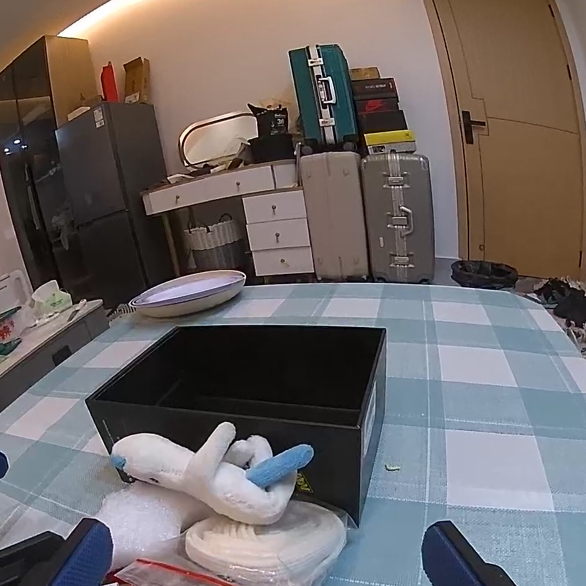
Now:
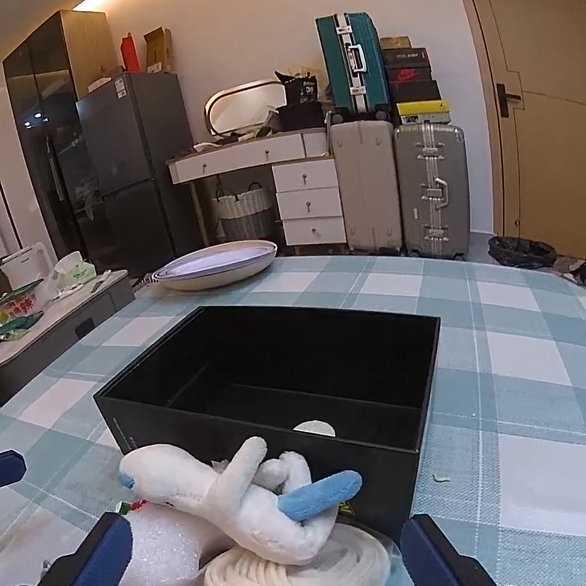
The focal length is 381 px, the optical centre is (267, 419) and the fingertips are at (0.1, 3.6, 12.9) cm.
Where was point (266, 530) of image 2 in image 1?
[237, 493]
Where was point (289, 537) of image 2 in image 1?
[256, 498]
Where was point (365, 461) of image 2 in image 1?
[316, 437]
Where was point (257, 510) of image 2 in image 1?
[228, 479]
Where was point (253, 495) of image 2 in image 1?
[225, 468]
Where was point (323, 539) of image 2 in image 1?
[284, 502]
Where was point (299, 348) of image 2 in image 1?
[264, 361]
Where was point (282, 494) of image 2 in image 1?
[249, 468]
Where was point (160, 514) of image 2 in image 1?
[146, 491]
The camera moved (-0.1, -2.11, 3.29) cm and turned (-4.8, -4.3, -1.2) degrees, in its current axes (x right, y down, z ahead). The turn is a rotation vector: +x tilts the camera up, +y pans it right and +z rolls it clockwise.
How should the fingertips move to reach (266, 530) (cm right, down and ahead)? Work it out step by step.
In image 1: (237, 493)
Lens distortion: small
Corrected for the turn = (237, 493) rotated by (4.8, 4.3, 1.2) degrees = (265, 460)
Shift in y = 460 − 530 = -70 px
Pixels from centre = 460 − 419 = 41 px
Depth = (focal length × move down − pixels from centre × move ahead) / shift = (381 × (-2.11) − 41 × 3.29) / (-70) = (-803.91 − 134.89) / (-70) = -938.8 / (-70) = 13.4 cm
Right of the camera = (x − centre x) × depth / focal length = (266 − 267) × 13.4 / 381 = 0.0 cm
Down from the camera = (y − centre y) × depth / focal length = (530 − 419) × 13.4 / 381 = 3.9 cm
Offset = (right, down, depth) − fingertips = (0.0, 3.9, 13.4) − (0.1, 3.6, 12.9) = (-0.1, 0.3, 0.5) cm
Between the fingers? yes
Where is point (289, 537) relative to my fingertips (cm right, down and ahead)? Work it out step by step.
In image 1: (256, 498)
Lens distortion: small
Corrected for the turn = (256, 498) rotated by (4.8, 4.3, 1.2) degrees = (283, 465)
Shift in y = 465 − 537 = -72 px
Pixels from centre = 465 − 419 = 46 px
Depth = (focal length × move down − pixels from centre × move ahead) / shift = (381 × (-2.11) − 46 × 3.29) / (-72) = (-803.91 − 151.34) / (-72) = -955.25 / (-72) = 13.3 cm
Right of the camera ≈ 0.8 cm
Down from the camera ≈ 4.3 cm
Offset = (right, down, depth) − fingertips = (0.8, 4.3, 13.3) − (0.1, 3.6, 12.9) = (0.7, 0.7, 0.4) cm
Between the fingers? yes
